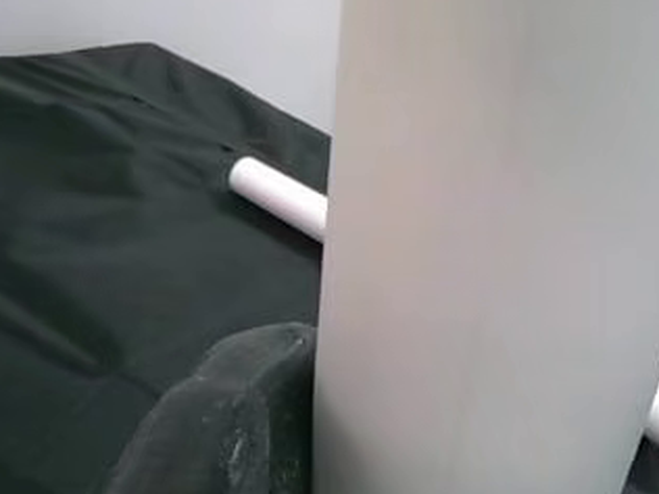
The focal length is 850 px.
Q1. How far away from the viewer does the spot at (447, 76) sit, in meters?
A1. 0.064 meters

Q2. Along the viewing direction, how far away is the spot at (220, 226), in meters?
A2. 0.542 meters

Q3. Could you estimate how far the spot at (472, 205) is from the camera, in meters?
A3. 0.067 meters

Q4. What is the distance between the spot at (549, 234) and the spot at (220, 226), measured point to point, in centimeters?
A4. 48.2 centimeters

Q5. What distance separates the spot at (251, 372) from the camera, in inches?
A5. 3.2 inches

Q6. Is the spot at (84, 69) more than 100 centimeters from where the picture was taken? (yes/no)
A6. no

